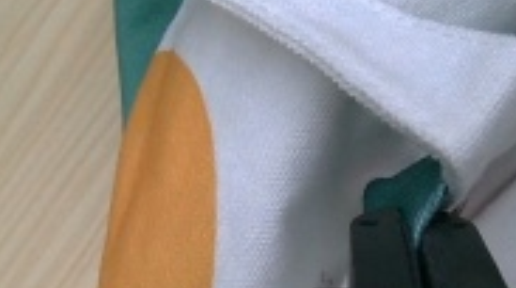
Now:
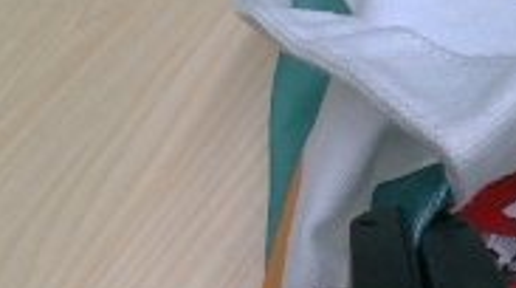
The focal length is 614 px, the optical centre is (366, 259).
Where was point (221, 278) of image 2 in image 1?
[94, 222]
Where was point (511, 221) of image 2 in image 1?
hidden
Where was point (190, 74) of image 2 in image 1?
[61, 14]
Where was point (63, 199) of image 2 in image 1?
out of view
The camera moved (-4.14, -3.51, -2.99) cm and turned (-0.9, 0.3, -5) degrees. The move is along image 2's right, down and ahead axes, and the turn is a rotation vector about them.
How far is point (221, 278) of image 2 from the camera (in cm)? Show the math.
Match in image 1: (94, 222)
Lens distortion: small
With the camera's turn undone = (94, 222) rotated by (0.9, -0.3, 5) degrees = (94, 188)
Disparity in x = 94 - 221 = -127 px
Pixels from centre = 94 - 366 = -272 px
Depth = (focal length × move right - pixels from centre × move ahead) / disparity = (614 × (-4.14) - (-272) × (-2.99)) / (-127) = (-2541.96 - 813.28) / (-127) = -3355.24 / (-127) = 26.4 cm
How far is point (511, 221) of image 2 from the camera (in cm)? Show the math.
Match in image 1: hidden, so can't triangulate
Depth by eye ≈ 17.4 cm
